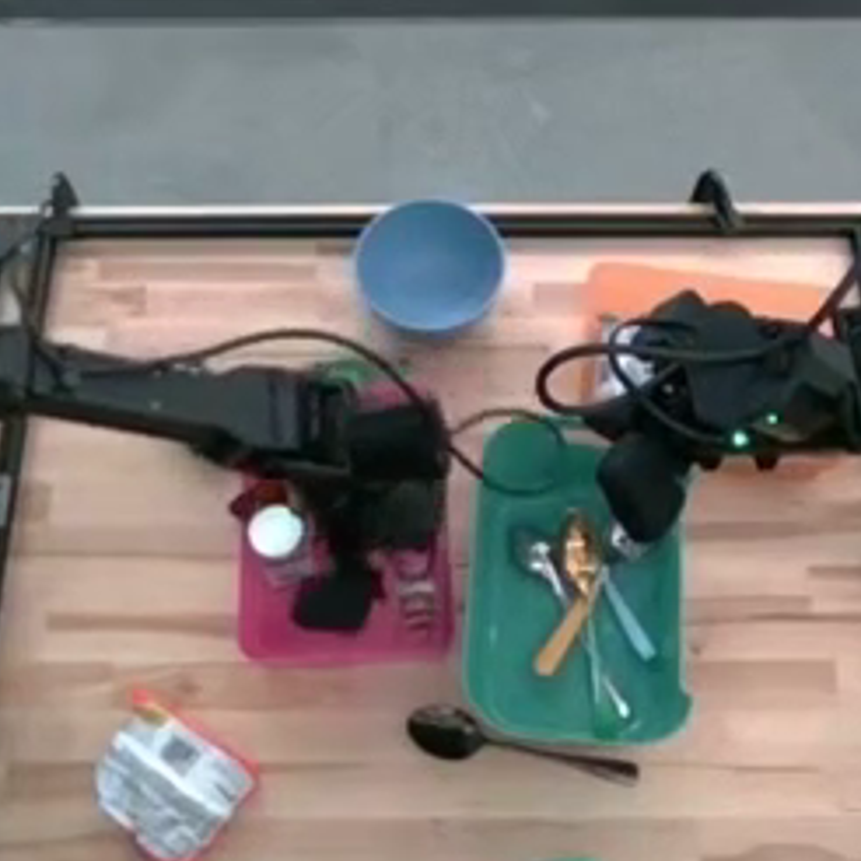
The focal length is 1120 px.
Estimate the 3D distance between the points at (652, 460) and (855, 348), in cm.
13.5
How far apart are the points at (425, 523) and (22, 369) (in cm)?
33.4
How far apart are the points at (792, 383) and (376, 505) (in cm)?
39.3
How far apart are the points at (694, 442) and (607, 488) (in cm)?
7.1
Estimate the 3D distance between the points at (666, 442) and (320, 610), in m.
0.316
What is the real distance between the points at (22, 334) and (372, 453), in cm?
25.9
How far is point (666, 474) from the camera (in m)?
0.689
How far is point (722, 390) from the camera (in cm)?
60.6
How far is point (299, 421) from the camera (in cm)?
78.1
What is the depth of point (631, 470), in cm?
67.0
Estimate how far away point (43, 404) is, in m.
0.700
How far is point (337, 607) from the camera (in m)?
0.869
